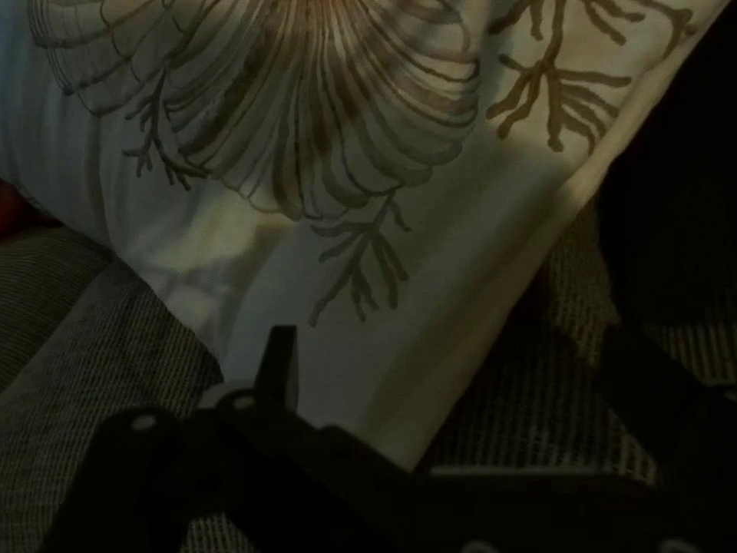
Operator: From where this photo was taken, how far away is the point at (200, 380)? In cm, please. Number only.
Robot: 34.3
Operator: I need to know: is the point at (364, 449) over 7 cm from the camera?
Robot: yep
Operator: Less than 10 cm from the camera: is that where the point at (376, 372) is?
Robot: nope
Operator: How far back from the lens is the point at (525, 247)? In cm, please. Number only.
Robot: 25.1
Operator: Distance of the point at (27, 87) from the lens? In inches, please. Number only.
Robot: 13.4
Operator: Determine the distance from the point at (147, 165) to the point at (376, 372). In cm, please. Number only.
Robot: 17.0
